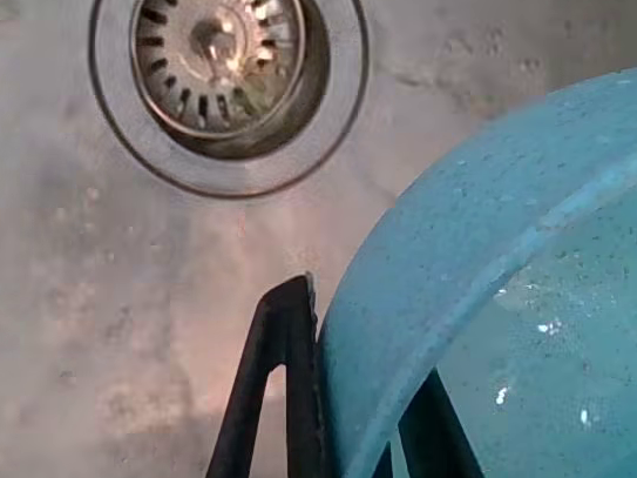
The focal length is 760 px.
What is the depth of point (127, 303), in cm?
34.1
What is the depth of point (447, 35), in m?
0.355
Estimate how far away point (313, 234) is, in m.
0.356
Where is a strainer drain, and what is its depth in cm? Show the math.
Position in the image: (222, 22)
Opposite edges: (135, 39), (303, 46)
Size in pixels = √((303 − 135)² + (46 − 39)²) = 168 px
Actual size ≈ 7.5 cm
Depth = focal length × actual size ÷ size in pixels = 760 × 7.5 ÷ 168 = 33.9 cm
